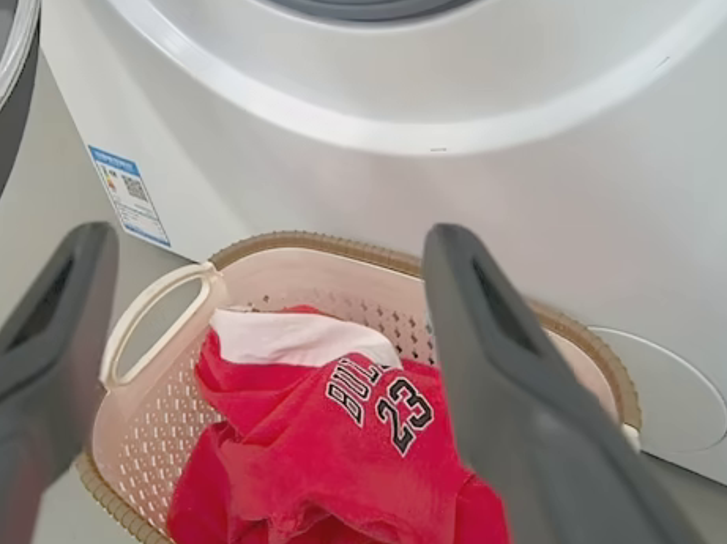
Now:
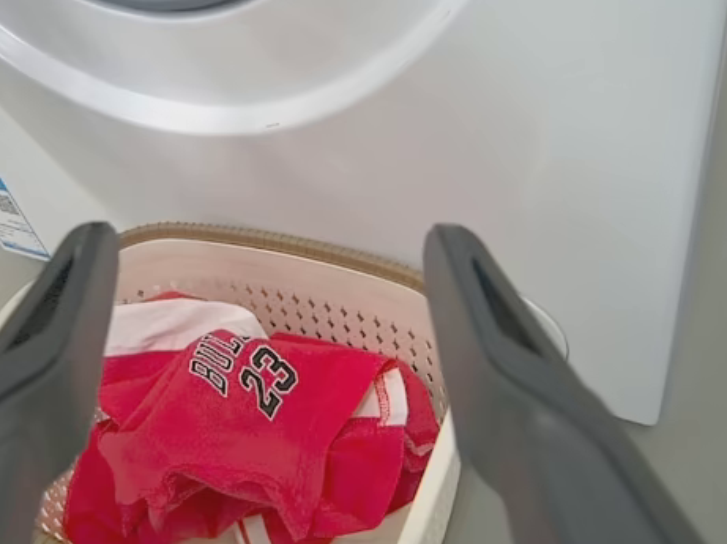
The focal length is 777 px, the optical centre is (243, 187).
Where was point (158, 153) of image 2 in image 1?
[306, 162]
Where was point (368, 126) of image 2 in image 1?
[547, 165]
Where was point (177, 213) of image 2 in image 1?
[308, 224]
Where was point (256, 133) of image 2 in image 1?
[417, 155]
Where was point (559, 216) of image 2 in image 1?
out of view
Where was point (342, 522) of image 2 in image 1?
out of view
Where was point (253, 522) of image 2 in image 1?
out of view
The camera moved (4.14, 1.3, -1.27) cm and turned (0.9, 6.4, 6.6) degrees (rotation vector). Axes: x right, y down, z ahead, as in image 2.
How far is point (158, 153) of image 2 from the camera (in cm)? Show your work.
Same point in image 1: (306, 162)
Lens distortion: small
Without the rotation = (306, 162) rotated by (-0.9, -6.4, -6.6) degrees = (217, 172)
Shift in x = 217 − 158 = 59 px
Pixels from centre = 217 − 243 = -26 px
Depth = (focal length × move right − pixels from centre × move ahead) ÷ shift = (777 × 4.14 − (-26) × (-1.27)) ÷ 59 = (3216.78 − 33.02) ÷ 59 = 3183.76 ÷ 59 = 54.0 cm
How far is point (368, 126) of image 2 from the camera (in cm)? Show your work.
Same point in image 1: (547, 165)
Lens distortion: small
Without the rotation = (547, 165) rotated by (-0.9, -6.4, -6.6) degrees = (447, 149)
Shift in x = 447 − 368 = 79 px
Pixels from centre = 447 − 243 = 204 px
Depth = (focal length × move right − pixels from centre × move ahead) ÷ shift = (777 × 4.14 − 204 × (-1.27)) ÷ 79 = (3216.78 − (-259.08)) ÷ 79 = 3475.86 ÷ 79 = 44.0 cm
